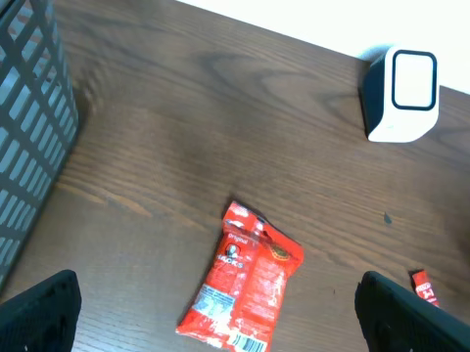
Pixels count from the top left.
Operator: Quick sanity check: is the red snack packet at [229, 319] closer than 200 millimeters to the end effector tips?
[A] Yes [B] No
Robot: B
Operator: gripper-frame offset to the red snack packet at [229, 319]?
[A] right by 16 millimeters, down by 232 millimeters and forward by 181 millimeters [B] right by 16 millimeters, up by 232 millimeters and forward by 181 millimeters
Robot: A
